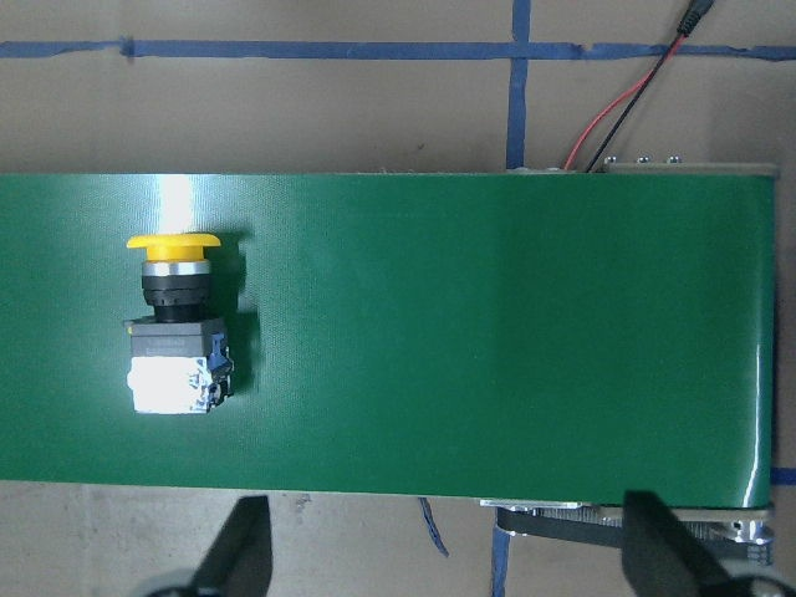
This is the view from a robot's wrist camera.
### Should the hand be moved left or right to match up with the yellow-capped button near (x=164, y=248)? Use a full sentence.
In the photo, the yellow-capped button near (x=164, y=248) is found to the left of the gripper.

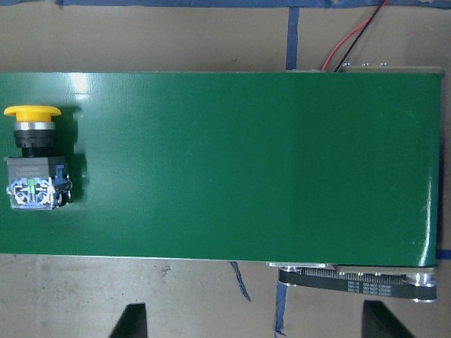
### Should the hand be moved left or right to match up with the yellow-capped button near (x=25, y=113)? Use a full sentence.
In the photo, the yellow-capped button near (x=25, y=113) is found to the left of the gripper.

